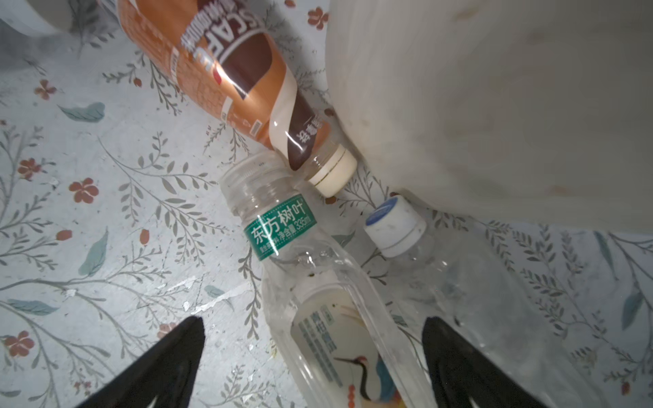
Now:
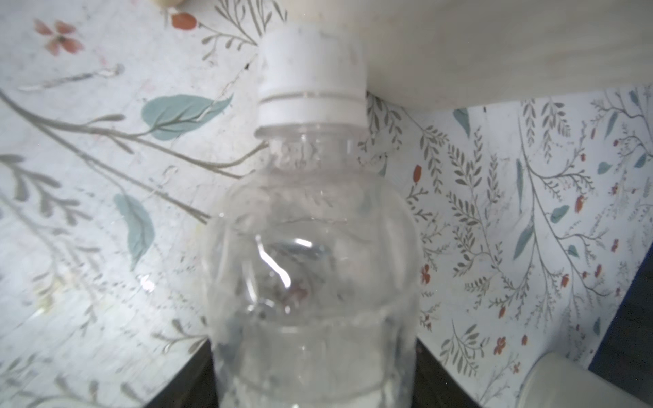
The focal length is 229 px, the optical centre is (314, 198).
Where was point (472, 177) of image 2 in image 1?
[544, 253]
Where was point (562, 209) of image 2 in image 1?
out of view
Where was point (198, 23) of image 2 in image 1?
[338, 199]
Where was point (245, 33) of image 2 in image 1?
[360, 197]
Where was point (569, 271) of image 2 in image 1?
out of view
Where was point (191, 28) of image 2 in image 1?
[335, 202]
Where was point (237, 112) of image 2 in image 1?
[359, 239]
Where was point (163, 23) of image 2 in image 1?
[323, 204]
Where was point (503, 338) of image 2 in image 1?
out of view
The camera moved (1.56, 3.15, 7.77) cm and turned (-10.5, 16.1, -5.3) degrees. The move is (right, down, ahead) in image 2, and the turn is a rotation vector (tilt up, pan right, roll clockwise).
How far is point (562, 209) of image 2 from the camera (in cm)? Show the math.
In image 1: out of view, so can't triangulate
Depth by eye: about 20.9 cm
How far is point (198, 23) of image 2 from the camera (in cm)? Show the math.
In image 1: (338, 199)
Lens distortion: small, but non-square pixels can throw off triangulation
Depth by eye: about 8.6 cm
